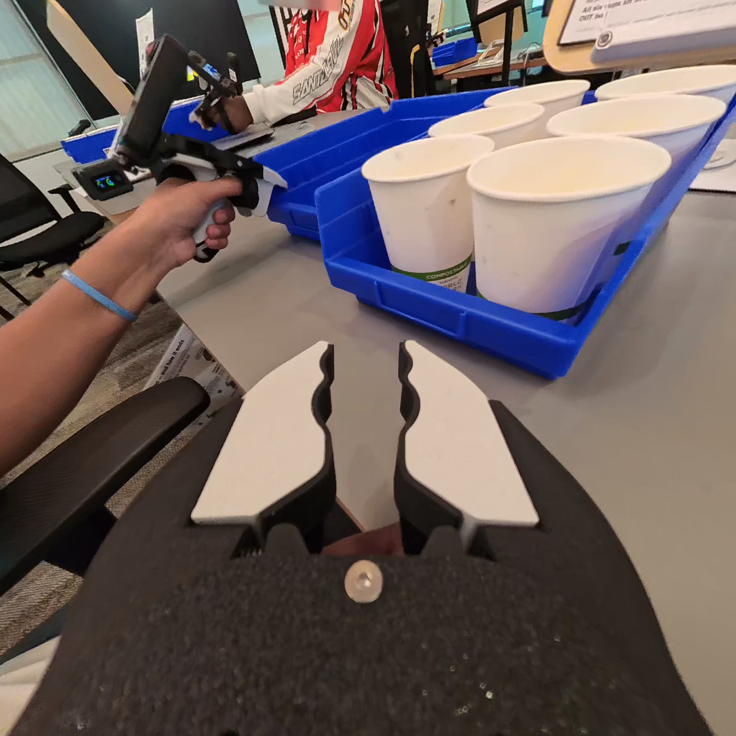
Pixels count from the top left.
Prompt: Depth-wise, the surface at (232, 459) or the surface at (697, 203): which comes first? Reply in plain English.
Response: I'd say the surface at (232, 459).

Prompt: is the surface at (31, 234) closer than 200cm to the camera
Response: nope

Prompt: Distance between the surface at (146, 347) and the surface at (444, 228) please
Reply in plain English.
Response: I'd say 196.8cm.

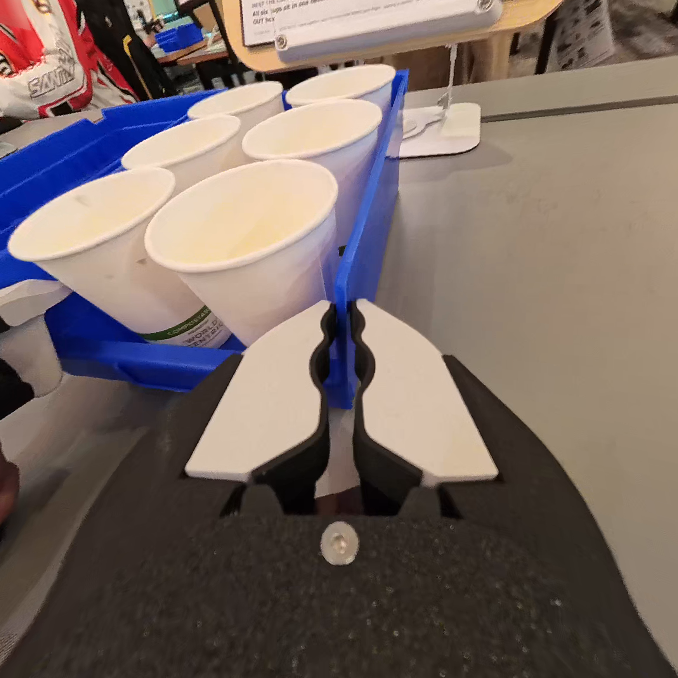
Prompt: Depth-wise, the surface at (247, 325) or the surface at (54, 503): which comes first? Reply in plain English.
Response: I'd say the surface at (247, 325).

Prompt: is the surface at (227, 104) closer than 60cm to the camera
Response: yep

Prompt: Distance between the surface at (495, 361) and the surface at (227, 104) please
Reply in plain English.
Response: I'd say 30.1cm.

